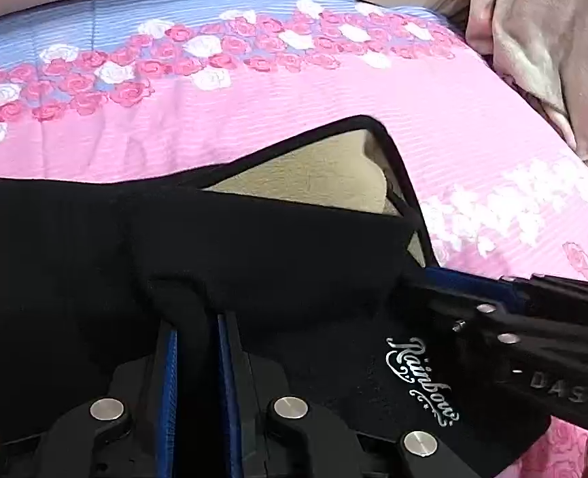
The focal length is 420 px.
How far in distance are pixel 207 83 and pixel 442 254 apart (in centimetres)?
22.8

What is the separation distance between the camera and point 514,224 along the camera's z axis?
11.64 inches

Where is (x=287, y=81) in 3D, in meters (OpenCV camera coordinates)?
(-0.002, -0.137, 0.355)

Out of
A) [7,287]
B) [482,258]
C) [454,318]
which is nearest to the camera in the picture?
[7,287]

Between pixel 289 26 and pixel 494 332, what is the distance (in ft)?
1.281

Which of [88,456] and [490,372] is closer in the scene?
[88,456]

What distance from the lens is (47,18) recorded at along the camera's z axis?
34.6 cm

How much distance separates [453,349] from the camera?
6.41 inches

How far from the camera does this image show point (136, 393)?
7.7 centimetres

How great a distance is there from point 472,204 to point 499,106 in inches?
8.31

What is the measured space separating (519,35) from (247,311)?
534mm

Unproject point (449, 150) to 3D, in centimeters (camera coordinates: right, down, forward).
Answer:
(13.5, -7.2, 33.7)

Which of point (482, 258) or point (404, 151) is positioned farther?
point (404, 151)

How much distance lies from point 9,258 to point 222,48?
0.980ft

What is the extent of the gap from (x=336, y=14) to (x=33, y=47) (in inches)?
13.83

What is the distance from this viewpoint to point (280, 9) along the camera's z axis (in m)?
0.438

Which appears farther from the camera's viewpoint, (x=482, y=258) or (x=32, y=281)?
(x=482, y=258)

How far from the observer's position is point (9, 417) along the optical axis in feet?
0.380

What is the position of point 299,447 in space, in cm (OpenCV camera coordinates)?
(0.3, 3.7, 6.9)

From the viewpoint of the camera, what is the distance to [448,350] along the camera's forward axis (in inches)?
6.52

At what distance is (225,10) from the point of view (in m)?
0.412

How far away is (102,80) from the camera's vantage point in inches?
12.19

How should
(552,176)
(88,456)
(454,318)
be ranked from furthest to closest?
1. (552,176)
2. (454,318)
3. (88,456)
